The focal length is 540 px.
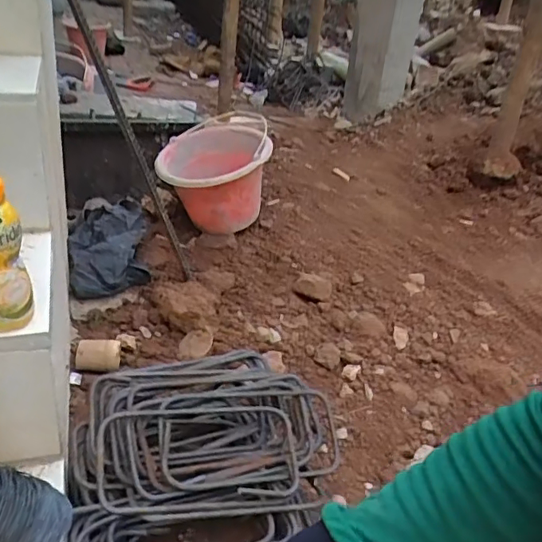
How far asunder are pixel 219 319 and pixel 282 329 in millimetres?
129

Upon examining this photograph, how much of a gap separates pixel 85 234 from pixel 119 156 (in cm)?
35.8

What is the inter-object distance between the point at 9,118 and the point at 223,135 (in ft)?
2.447

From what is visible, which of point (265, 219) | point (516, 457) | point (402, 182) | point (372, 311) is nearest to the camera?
point (516, 457)

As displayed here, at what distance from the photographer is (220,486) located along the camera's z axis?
65.1 centimetres

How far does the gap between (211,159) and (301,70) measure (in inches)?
52.22

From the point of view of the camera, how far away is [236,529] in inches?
29.39

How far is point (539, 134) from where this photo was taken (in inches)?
63.98

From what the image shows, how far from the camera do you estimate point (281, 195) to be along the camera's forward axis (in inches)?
61.90

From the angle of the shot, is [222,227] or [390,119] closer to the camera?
[222,227]

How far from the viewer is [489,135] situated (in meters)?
1.689

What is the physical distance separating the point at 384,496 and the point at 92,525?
1.191 feet

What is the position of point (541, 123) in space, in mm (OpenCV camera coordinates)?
(819, -448, 1637)

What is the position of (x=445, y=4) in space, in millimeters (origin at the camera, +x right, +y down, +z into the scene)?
(809, -1234, 2502)

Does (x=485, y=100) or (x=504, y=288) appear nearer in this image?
(x=504, y=288)

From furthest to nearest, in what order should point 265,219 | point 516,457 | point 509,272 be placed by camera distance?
point 265,219 > point 509,272 > point 516,457

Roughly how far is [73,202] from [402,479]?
1.341 metres

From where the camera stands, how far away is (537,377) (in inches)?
39.63

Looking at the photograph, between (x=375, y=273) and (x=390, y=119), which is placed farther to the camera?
(x=390, y=119)

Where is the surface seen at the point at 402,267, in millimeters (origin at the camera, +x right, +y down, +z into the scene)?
(314, -9, 1289)

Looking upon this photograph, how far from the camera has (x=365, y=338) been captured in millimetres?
1089

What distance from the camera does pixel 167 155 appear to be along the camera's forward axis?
133.4cm

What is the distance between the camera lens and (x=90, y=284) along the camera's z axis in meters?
1.120
